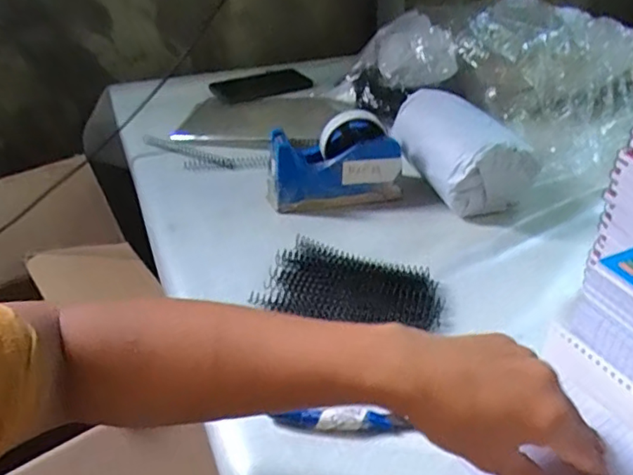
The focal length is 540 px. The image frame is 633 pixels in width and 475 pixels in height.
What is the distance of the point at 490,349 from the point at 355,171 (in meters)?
0.38

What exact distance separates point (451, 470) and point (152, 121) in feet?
2.01

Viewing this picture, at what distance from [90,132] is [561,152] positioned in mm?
836

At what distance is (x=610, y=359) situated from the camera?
0.37 metres

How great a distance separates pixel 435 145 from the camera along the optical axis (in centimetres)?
65.8

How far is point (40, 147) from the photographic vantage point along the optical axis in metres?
1.08

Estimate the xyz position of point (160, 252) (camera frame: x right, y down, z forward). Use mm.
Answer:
(-183, 18, 656)

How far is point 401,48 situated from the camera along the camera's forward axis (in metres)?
0.84

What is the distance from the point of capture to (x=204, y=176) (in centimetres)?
74.9

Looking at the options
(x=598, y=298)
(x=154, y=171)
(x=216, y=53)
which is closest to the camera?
(x=598, y=298)

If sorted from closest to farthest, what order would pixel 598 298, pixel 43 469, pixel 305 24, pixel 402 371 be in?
pixel 402 371 → pixel 598 298 → pixel 43 469 → pixel 305 24

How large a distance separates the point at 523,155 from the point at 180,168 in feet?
1.45

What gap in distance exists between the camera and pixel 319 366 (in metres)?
0.29

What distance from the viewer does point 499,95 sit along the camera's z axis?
2.720ft

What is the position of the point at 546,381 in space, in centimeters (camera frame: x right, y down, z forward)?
(12.5, 7.9, 29.0)

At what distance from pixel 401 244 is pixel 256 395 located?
33.6cm

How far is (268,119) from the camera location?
2.834 ft

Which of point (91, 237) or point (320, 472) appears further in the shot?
point (91, 237)

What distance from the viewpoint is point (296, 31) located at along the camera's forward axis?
1.16 m

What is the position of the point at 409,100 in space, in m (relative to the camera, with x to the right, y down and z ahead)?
(0.124, -0.182, 0.715)

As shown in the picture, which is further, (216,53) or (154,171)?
(216,53)

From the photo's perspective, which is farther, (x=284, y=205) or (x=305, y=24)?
(x=305, y=24)

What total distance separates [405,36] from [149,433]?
25.74 inches
